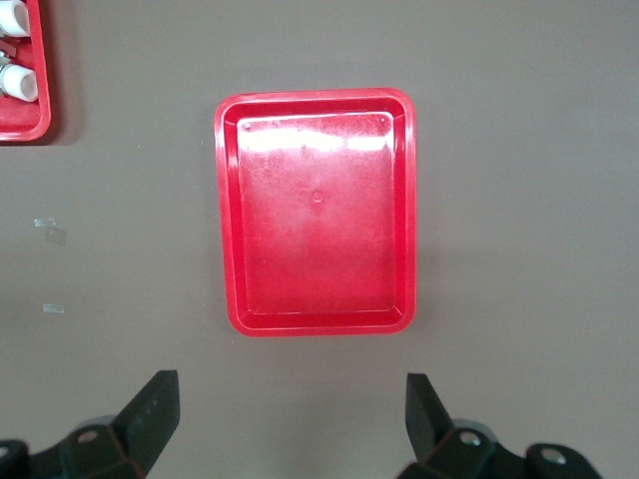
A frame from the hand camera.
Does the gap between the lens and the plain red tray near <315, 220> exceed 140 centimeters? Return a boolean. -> false
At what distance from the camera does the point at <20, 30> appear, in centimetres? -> about 49.7 centimeters
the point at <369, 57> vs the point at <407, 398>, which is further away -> the point at <369, 57>
